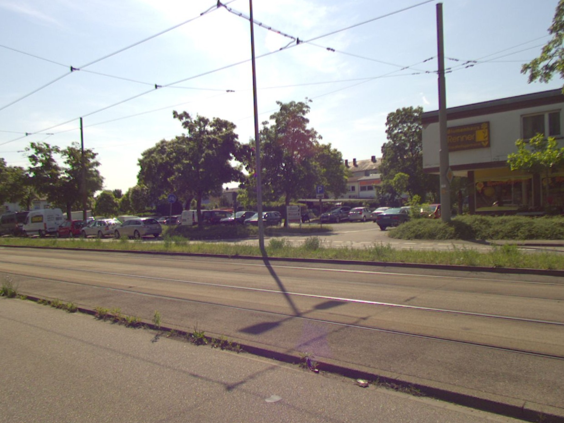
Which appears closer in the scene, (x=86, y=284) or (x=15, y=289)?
(x=15, y=289)

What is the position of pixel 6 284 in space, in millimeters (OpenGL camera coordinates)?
(-6842, -1776, -10798)

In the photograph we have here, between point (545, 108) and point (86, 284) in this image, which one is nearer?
point (86, 284)

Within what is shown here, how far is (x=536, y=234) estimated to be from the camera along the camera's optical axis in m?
18.2

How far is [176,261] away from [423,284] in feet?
29.1

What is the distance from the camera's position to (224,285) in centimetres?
962

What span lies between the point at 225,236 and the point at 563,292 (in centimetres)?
2217

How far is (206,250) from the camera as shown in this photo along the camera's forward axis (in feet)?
52.3

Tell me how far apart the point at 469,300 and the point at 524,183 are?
28.5 m

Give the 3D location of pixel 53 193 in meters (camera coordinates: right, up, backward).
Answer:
(-22.50, 1.70, -43.30)

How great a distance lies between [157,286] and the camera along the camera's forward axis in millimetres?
9842

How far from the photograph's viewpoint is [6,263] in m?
17.1

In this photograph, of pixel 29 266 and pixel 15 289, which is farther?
pixel 29 266

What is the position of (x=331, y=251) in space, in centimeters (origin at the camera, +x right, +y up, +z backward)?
(151, -120, -1397)

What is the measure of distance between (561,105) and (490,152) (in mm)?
3903

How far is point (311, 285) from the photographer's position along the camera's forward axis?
30.1 ft

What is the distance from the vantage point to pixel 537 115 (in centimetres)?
2522

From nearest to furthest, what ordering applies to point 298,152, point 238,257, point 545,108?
1. point 238,257
2. point 545,108
3. point 298,152

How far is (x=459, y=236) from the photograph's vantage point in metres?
19.9

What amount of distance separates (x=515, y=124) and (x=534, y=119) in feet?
3.14

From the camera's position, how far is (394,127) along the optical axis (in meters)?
56.0

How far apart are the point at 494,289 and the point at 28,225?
44495mm

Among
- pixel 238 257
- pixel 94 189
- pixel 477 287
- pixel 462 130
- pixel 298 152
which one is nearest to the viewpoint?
pixel 477 287
